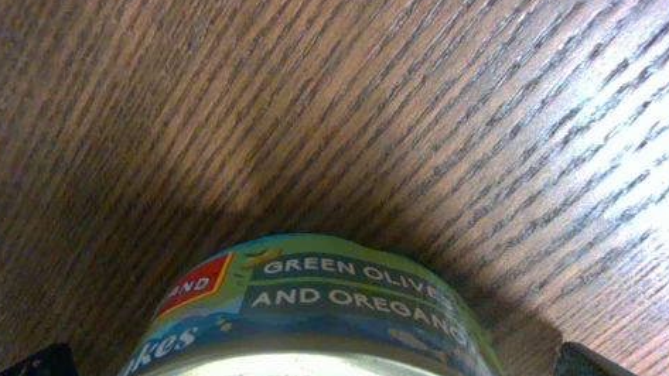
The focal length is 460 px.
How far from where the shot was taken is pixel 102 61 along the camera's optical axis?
74 millimetres

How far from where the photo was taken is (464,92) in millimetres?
77

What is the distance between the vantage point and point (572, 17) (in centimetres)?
7.3

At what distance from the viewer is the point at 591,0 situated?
7.2 centimetres

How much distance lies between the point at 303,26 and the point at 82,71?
1.47 inches

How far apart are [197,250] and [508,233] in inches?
2.33

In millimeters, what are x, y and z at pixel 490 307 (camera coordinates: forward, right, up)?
(93, 31, -24)

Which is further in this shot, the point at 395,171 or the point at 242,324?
the point at 395,171

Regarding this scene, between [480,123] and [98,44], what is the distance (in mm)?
64

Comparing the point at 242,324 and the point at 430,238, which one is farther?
the point at 430,238

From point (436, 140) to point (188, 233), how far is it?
49 mm

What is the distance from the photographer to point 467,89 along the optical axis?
0.252ft

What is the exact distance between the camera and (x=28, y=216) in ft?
0.28

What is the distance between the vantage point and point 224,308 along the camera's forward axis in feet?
0.21

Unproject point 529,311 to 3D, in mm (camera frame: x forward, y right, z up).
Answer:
(93, 39, -25)

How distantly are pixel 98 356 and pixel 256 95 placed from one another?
0.07m

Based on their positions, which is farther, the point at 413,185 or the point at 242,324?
the point at 413,185

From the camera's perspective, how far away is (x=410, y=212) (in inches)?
3.35

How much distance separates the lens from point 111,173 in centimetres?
8.1

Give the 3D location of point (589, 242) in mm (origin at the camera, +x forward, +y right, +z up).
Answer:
(88, 48, -10)

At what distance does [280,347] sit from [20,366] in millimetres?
50
